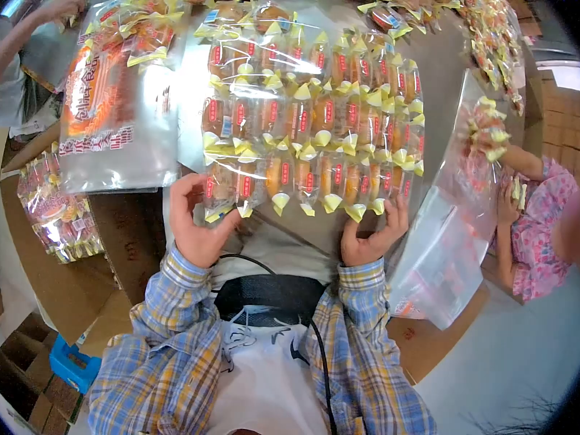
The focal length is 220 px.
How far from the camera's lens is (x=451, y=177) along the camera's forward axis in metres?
0.420

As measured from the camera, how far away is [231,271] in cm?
42.4

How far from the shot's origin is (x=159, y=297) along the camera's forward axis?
288mm

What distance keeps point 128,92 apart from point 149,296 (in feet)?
1.090

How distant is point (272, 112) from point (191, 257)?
0.710 feet

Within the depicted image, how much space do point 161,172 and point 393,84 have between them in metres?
0.385

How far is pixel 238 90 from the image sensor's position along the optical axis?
0.758 feet

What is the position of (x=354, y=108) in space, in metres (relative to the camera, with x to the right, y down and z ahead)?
(0.087, -0.143, 0.261)

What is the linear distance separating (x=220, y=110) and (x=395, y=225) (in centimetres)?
28.6

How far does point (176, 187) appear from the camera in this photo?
0.258 m

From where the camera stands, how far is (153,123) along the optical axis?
26.8 cm

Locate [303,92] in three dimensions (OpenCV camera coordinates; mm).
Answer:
(19, -158, 249)

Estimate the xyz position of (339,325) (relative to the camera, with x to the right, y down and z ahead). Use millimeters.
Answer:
(87, 185, 344)

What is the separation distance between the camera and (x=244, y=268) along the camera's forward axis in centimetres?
42.7

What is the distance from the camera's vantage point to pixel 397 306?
45.0 centimetres

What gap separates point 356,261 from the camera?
360 millimetres

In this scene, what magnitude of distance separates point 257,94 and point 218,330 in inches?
12.80

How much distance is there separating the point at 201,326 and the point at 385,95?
447 mm
